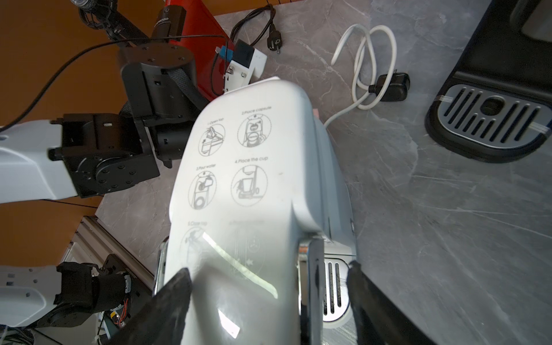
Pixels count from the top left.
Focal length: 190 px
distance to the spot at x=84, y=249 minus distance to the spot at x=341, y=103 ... 7.0 inches
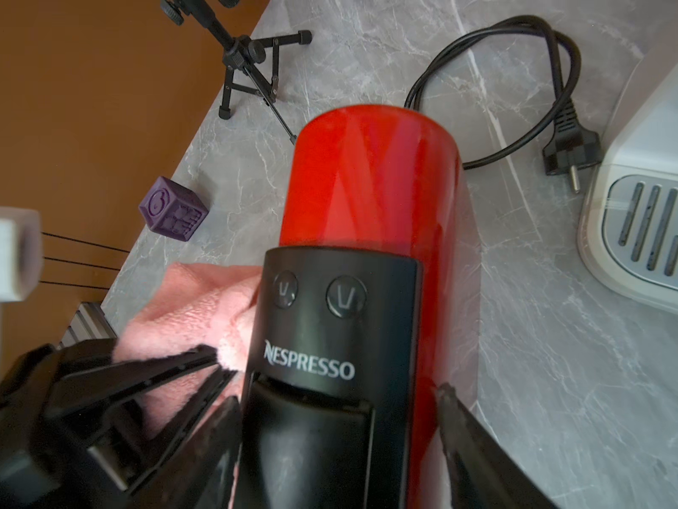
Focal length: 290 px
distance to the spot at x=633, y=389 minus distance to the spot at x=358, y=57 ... -6.5 inches
